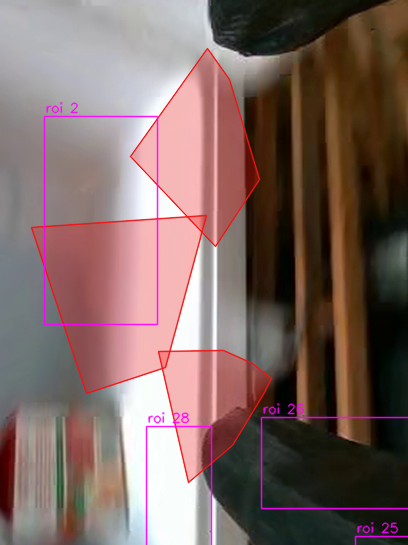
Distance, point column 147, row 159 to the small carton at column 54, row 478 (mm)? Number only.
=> 231
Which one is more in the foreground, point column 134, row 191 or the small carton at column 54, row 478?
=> small carton at column 54, row 478
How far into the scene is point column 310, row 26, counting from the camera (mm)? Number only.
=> 93
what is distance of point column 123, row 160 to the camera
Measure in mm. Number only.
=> 453
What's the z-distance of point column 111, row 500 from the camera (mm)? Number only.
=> 346
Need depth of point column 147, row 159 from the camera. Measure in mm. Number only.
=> 424
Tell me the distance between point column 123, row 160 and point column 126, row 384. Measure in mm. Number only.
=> 179
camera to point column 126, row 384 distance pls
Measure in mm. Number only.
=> 386
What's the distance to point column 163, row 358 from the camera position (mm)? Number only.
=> 353
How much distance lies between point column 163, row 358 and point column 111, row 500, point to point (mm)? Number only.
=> 92
